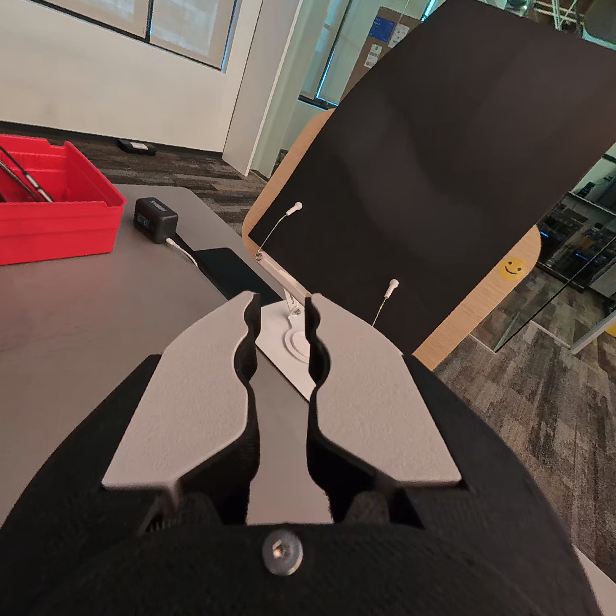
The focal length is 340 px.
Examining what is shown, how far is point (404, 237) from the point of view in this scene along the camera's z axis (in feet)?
1.374

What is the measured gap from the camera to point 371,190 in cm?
44.1

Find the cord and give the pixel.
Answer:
[14, 171]

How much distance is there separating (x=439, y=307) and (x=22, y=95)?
301.8 cm

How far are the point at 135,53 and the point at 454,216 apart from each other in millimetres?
3089

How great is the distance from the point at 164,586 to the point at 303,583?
1.9cm

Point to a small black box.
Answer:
(155, 219)

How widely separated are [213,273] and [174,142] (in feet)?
10.042

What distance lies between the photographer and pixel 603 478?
197.4 centimetres

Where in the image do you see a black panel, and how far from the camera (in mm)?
[452, 173], 410 mm

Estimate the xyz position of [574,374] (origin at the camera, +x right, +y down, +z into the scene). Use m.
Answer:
(2.216, 0.557, 2.989)

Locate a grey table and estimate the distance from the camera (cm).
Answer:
[36,349], 38.1 cm

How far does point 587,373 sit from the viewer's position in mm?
3111

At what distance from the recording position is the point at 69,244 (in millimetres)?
497

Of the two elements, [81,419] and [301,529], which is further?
[81,419]

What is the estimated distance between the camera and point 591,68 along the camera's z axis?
0.401 meters

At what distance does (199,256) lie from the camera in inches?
26.37

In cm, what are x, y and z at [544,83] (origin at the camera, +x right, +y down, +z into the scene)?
(26.4, -25.3, 40.7)

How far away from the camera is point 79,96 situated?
7.789 ft
